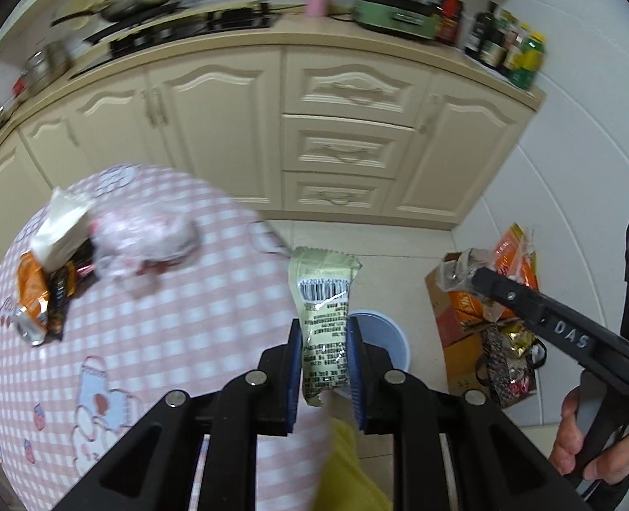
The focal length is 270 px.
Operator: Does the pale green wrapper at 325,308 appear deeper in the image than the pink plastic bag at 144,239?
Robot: nope
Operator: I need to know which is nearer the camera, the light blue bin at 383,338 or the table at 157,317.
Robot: table
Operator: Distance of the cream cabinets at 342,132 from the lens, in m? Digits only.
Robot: 0.751
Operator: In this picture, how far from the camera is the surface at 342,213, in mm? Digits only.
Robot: 1104
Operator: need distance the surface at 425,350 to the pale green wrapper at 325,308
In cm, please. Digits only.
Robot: 95.4
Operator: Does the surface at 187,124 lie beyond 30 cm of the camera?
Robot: yep
